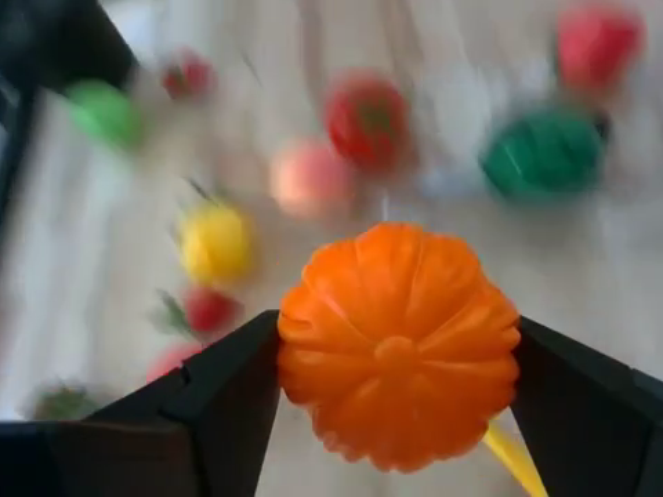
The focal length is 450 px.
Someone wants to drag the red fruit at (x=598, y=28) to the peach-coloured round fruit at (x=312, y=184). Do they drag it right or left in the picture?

left

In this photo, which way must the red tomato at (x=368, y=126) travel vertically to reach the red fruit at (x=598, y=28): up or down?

up

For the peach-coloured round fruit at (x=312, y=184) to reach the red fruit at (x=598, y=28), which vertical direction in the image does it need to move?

up

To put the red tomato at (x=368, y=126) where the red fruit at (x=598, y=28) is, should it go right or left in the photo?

right

